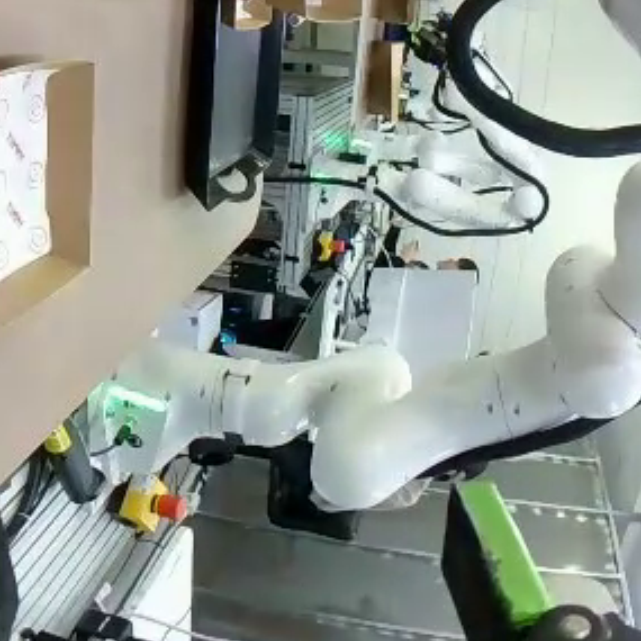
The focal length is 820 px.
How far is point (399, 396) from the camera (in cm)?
101.1
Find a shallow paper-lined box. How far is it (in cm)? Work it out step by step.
Position in the image: (10, 275)
Opposite edges: (19, 66), (19, 316)
Size in pixels = 316 - 66 = 250 px
Real size ≈ 15.2 cm
Depth = focal length · real size / size in pixels = 820 · 15.2 / 250 = 49.9 cm
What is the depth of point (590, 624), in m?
0.09
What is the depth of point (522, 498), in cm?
440.4
